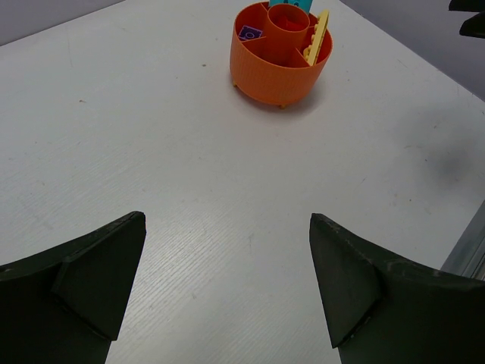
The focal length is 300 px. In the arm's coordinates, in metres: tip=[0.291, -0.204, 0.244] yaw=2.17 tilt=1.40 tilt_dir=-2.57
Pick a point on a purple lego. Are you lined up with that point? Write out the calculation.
Purple lego: pixel (248, 33)
Going straight down, the gripper lands at: (203, 294)
Offset right in the image ≈ 0.041 m
Offset up in the image ≈ 0.370 m
Image right, in the arm's axes = (cos(yaw), sin(yaw)) = (cos(2.17), sin(2.17)) = (-0.564, 0.826)
Image up, in the arm's axes = (-sin(yaw), cos(yaw)) = (-0.826, -0.564)
Move = offset right * image right + offset up * image up = 0.041 * (-0.564, 0.826) + 0.370 * (-0.826, -0.564) = (-0.329, -0.175) m
Target = tip + move = (0.291, -0.204) + (-0.329, -0.175) = (-0.038, -0.379) m
Length of the move = sqrt((-0.329)^2 + (-0.175)^2) = 0.373 m
Lined up (within 0.02 m)? 0.373 >= 0.02, so no
